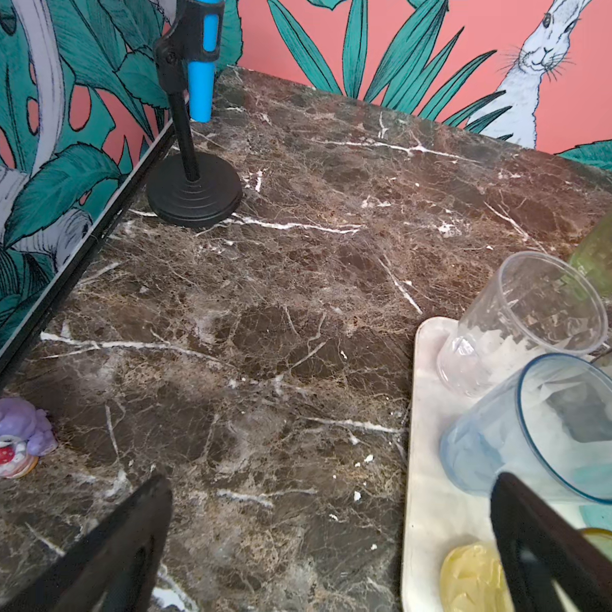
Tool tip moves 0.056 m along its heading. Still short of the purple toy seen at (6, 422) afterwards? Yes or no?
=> Yes.
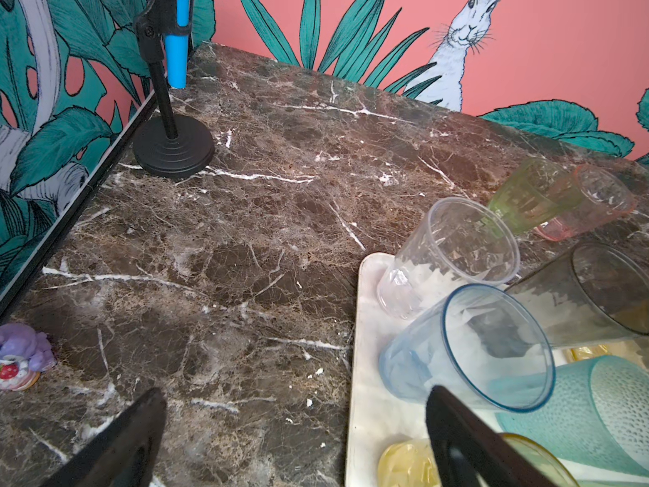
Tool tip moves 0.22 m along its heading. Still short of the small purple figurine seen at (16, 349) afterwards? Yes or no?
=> No.
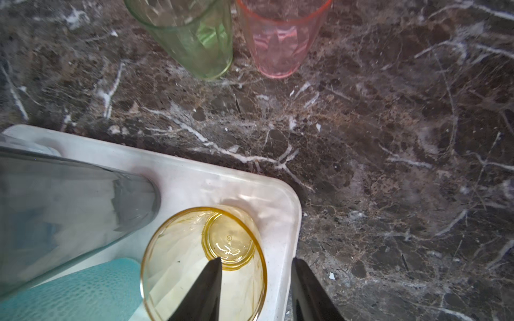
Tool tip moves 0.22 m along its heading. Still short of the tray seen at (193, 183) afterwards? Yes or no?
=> No.
